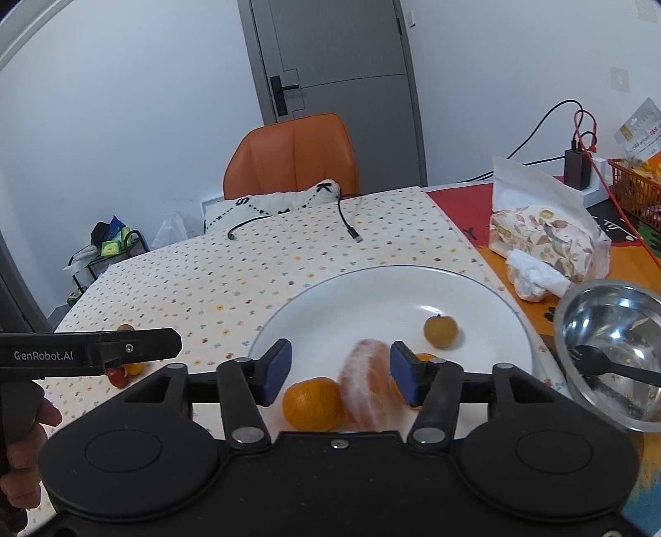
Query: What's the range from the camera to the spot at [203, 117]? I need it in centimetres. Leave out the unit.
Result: 148
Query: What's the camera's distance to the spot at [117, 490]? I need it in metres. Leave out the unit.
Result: 0.03
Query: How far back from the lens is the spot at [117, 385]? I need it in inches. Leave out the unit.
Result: 10
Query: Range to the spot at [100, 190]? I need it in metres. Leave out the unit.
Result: 1.54
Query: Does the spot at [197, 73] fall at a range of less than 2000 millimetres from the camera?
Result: Yes
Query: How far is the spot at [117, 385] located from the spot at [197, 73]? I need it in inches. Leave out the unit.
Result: 69
